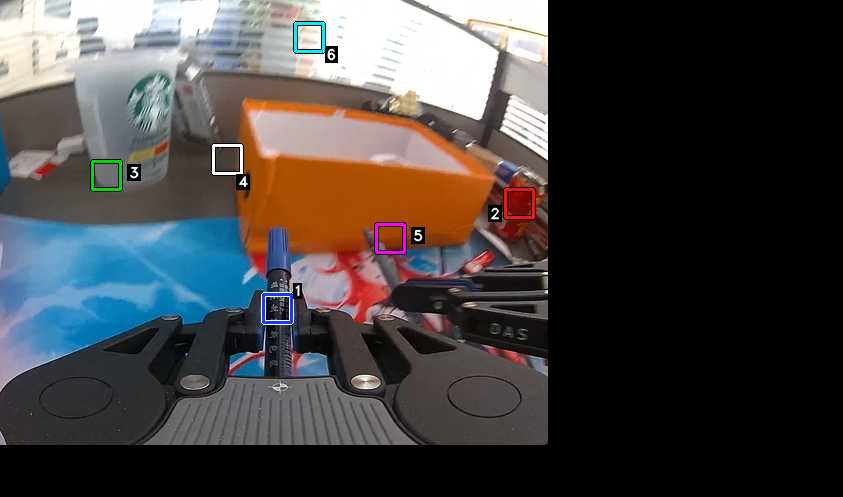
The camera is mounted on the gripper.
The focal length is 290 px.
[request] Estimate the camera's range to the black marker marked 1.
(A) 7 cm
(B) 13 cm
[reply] (B)
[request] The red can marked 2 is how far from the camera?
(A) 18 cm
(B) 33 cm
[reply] (B)
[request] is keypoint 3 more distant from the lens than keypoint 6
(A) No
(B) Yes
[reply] (A)
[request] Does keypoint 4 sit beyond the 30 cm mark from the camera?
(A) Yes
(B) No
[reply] (A)
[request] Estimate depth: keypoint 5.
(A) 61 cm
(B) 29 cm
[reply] (B)
